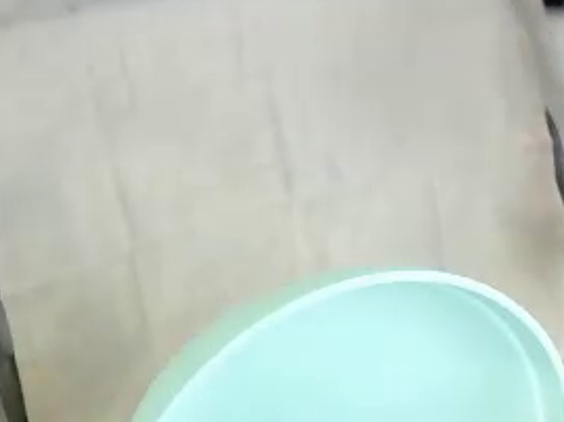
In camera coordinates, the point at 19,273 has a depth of 42.4 centimetres.
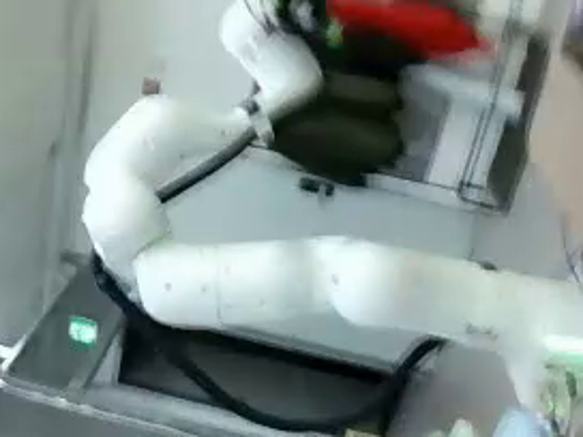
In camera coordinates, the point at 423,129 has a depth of 446.4 centimetres.
